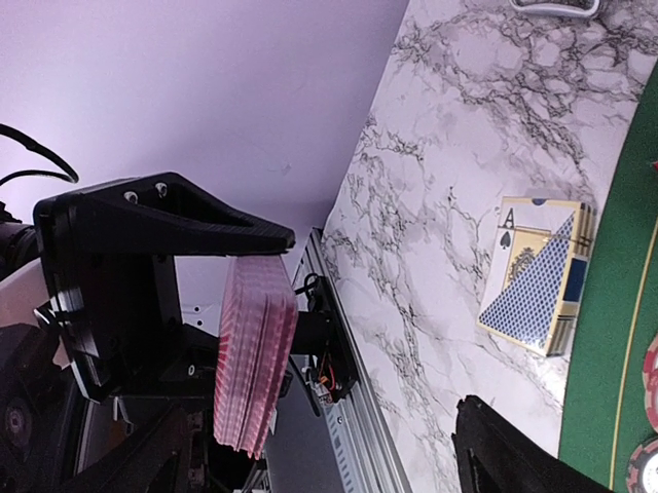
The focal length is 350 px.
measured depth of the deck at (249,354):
9.2 centimetres
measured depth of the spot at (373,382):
37.0 centimetres
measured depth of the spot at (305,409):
54.1 centimetres
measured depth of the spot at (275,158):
56.2 centimetres
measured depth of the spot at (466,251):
27.4 centimetres
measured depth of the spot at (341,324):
47.4 centimetres
